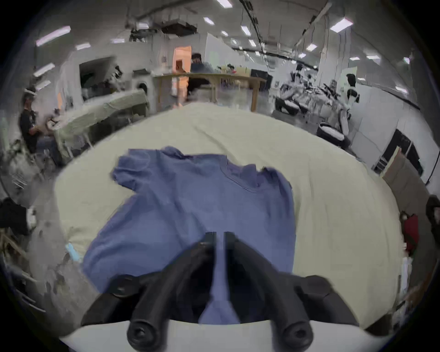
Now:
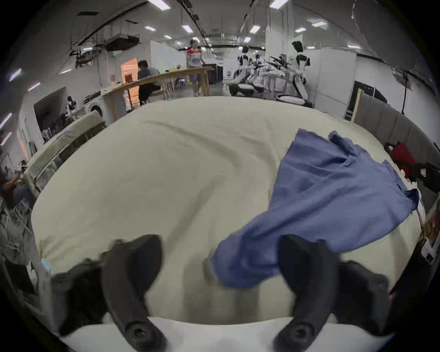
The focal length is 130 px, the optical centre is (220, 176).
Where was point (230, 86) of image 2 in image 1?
[276, 100]
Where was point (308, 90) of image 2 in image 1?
[350, 127]
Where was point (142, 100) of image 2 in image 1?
[189, 90]
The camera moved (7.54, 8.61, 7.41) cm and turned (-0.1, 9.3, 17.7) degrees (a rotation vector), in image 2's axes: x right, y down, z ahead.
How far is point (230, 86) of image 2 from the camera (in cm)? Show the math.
In image 1: (276, 100)
Lens distortion: too large to triangulate
Depth by eye ≈ 302.7 cm
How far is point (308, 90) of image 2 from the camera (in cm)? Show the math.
In image 1: (350, 127)
Lens distortion: too large to triangulate
Depth by eye ≈ 239.1 cm
